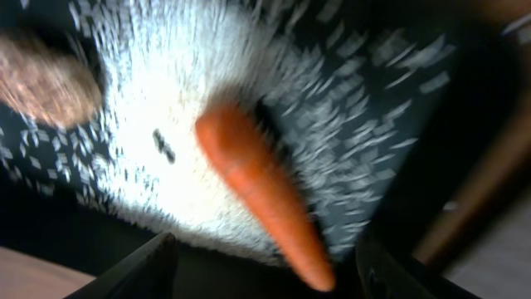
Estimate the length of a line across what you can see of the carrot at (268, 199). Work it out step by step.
Real size ≈ 2.8 cm
Opposite edges: (251, 211), (292, 185)
Apparent size = √((292 - 251)² + (211 - 185)²) = 49 px
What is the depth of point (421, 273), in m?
0.06
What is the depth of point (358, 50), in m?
0.13
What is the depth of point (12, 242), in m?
0.19
